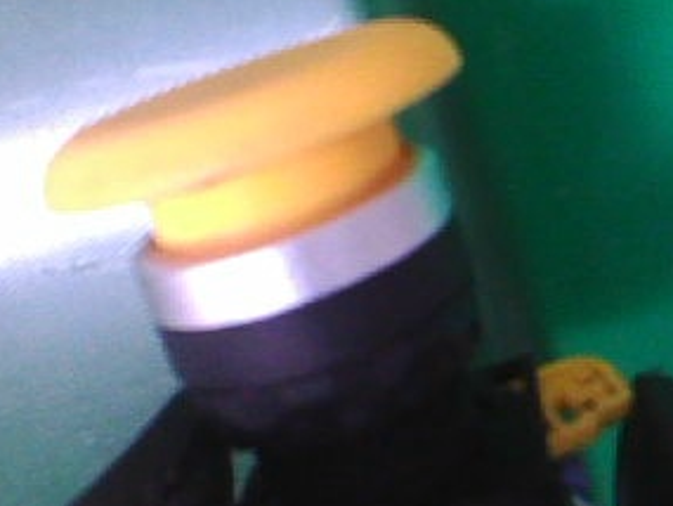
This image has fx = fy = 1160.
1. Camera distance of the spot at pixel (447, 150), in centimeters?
17 cm.
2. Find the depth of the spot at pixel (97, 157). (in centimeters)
9 cm.
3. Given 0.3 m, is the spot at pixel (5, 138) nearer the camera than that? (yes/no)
Yes.
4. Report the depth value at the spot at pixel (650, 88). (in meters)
0.23 m.
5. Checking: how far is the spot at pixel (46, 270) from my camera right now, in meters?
0.18 m.
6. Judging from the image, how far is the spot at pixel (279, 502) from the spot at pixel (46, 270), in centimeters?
10 cm.
